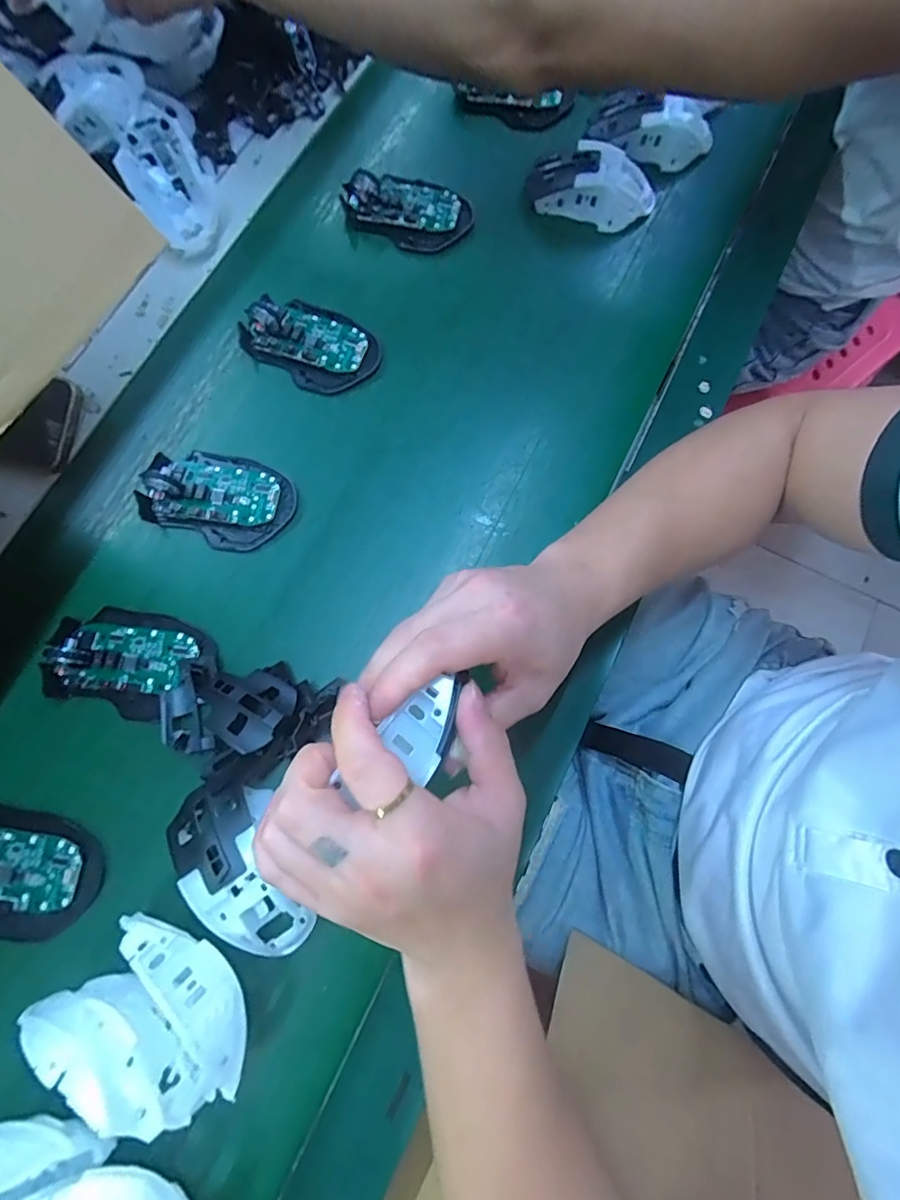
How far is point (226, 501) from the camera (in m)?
0.381
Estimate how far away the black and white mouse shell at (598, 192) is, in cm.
46.5
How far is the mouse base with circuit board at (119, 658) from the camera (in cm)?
36.5
